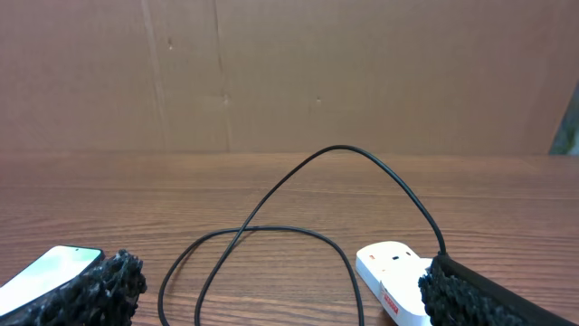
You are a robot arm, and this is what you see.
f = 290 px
What's the remaining forward stroke to the phone in centimeters? Number only. 18.9
How far to the side of the end effector does the phone lie in centimeters? Number only. Use signs: + is right. -26.5
